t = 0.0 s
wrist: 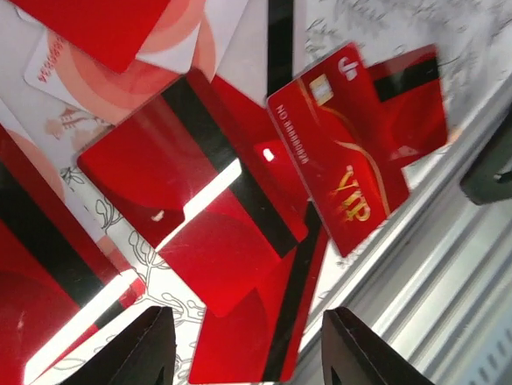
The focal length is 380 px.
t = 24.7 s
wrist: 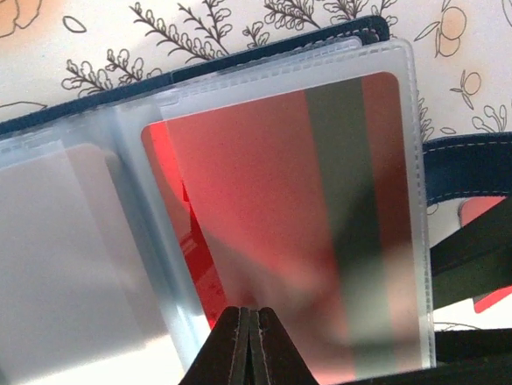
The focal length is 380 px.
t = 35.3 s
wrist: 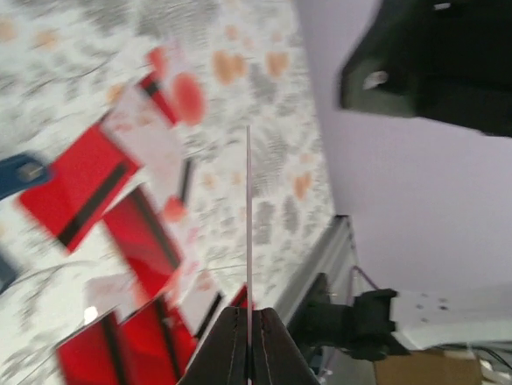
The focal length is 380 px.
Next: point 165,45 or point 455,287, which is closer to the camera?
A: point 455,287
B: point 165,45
B
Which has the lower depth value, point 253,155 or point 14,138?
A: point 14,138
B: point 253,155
A
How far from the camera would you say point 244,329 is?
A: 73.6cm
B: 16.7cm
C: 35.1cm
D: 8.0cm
D
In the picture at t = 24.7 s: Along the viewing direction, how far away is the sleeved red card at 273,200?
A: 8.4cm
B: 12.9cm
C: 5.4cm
A
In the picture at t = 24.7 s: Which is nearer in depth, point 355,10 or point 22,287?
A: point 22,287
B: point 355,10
A
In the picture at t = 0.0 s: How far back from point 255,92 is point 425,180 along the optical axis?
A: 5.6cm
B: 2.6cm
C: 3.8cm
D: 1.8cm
A
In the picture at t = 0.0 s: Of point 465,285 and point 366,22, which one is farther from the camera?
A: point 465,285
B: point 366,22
A
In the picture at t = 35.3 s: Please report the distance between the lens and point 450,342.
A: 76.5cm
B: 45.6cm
B
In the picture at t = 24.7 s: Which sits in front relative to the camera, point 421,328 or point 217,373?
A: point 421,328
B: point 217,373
B
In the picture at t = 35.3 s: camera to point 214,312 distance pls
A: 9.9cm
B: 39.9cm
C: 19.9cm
B
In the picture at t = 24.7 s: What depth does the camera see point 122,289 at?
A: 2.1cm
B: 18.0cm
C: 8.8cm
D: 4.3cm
C
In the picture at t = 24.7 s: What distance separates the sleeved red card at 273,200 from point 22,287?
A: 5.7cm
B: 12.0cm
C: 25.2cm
A
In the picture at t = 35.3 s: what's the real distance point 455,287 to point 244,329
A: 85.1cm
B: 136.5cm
A
